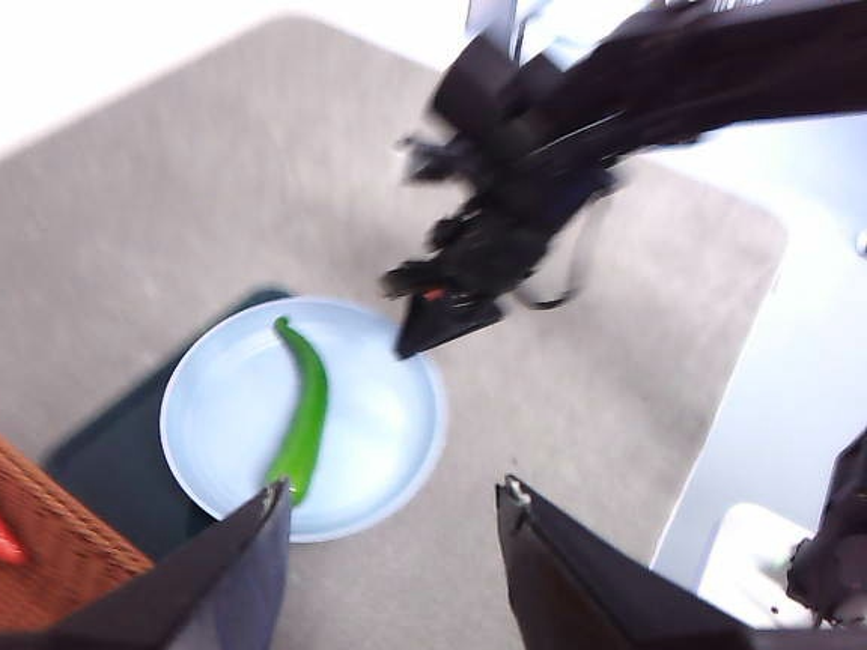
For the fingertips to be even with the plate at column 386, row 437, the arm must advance 397 millimetres.
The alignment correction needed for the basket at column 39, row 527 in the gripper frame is 236 millimetres left and 190 millimetres down.
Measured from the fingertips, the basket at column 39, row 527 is 407 millimetres away.
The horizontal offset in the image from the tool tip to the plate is 9 millimetres left.
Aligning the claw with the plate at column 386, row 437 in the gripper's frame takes 9 millimetres left and 186 millimetres down.
